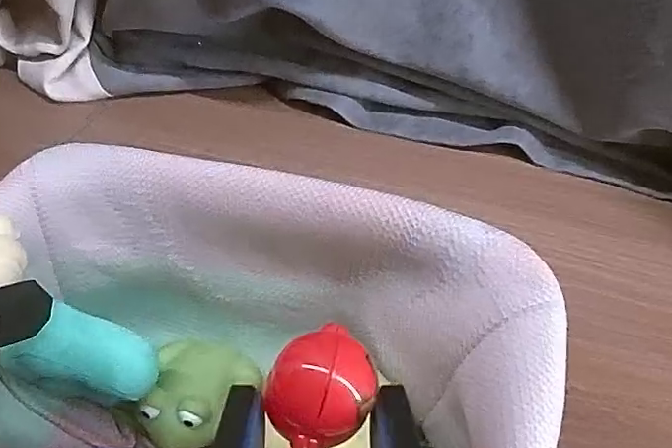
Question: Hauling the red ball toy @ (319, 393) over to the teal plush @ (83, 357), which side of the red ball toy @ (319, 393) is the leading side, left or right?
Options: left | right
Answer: left

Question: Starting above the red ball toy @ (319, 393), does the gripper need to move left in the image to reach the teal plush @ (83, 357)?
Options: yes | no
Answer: yes

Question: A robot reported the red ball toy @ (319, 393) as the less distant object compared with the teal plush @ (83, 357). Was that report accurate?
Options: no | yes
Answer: yes

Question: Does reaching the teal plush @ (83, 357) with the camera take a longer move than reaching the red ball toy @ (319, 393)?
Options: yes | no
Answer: yes

